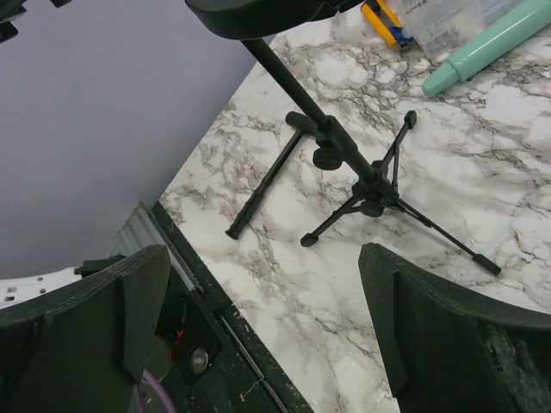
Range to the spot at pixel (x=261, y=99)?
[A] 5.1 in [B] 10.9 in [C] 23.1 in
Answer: C
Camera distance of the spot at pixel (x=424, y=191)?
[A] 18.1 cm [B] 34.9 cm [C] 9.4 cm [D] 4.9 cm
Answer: B
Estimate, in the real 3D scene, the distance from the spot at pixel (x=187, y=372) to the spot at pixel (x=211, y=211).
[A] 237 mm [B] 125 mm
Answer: A
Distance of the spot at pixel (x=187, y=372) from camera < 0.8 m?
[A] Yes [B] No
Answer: A
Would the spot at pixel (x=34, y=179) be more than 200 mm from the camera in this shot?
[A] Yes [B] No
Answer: A
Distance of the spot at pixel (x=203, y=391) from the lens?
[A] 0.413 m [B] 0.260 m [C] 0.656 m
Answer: A
